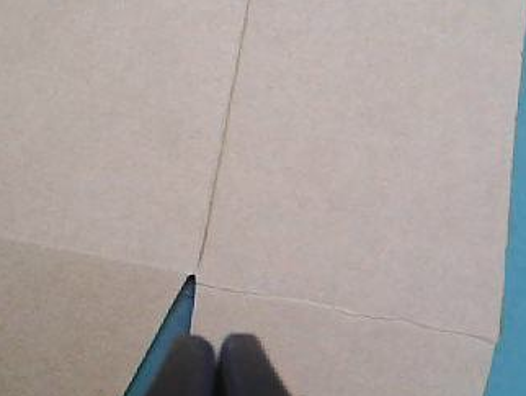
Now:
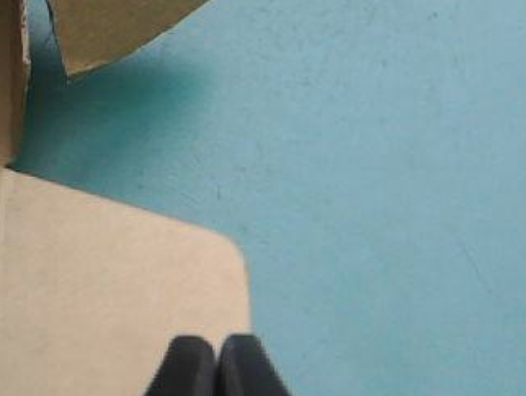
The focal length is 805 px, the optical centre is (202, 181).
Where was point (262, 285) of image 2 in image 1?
[525, 173]
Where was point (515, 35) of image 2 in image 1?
out of view
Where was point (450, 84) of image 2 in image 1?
out of view
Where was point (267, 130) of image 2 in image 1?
out of view
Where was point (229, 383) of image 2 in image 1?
on the gripper
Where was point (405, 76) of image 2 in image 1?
out of view
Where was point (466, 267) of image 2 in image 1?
out of view
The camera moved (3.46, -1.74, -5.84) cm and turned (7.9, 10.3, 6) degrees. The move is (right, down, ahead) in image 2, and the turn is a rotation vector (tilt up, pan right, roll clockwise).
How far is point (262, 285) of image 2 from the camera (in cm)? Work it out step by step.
In image 1: (525, 173)
Lens distortion: small
Corrected for the turn = (525, 173) rotated by (-7.9, -10.3, -6) degrees = (371, 257)
Parallax in x = 371 - 262 = 109 px
Pixels from centre = 371 - 202 = 169 px
Depth = (focal length · move right - pixels from centre · move ahead) / parallax = (805 · 3.46 - 169 · (-5.84)) / 109 = (2785.3 - (-986.96)) / 109 = 3772.26 / 109 = 34.6 cm
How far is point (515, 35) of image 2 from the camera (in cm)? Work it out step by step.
In image 1: out of view, so can't triangulate
Depth by eye ≈ 42.7 cm
